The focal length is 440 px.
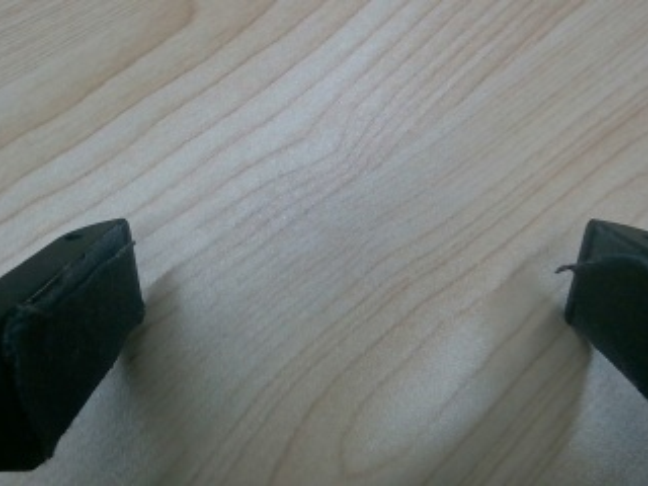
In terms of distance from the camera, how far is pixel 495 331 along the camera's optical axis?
0.312ft

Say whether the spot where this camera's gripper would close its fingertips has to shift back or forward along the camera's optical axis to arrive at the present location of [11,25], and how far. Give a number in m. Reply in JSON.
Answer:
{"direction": "forward", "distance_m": 0.018}

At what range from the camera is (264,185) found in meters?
0.108

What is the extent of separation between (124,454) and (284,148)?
0.252 feet

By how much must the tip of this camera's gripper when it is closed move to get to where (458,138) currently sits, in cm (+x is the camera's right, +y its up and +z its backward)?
(2.6, 2.9, -0.3)

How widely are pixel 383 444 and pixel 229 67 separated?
0.340 ft

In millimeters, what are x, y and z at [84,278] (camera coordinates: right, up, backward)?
(-37, -6, -68)

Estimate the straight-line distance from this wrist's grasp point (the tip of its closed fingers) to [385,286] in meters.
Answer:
0.016

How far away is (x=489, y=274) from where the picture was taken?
0.328 ft

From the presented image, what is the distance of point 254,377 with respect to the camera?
91 mm

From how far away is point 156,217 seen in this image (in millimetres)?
105

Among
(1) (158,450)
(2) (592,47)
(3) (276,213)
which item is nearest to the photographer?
(1) (158,450)

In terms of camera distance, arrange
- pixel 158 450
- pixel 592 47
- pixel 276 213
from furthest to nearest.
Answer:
pixel 592 47
pixel 276 213
pixel 158 450

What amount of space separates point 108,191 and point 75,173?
0.42 inches

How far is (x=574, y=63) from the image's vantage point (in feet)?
0.410

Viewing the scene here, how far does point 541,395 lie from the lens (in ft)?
0.295

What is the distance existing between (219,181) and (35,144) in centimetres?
5.1

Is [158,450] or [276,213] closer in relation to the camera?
[158,450]

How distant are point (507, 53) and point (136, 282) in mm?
116

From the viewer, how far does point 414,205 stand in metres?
0.107

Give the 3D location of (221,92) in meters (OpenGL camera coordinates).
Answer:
(-0.028, 0.041, -0.120)

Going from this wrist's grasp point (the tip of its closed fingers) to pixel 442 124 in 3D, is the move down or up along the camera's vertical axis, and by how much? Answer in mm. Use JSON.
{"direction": "up", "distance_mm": 33}

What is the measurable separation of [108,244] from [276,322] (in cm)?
3.7

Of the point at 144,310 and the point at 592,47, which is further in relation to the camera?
the point at 592,47

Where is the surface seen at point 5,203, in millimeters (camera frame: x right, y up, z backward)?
(-78, 10, -106)

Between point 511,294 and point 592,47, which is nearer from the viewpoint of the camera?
point 511,294

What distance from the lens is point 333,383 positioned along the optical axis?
0.296 feet
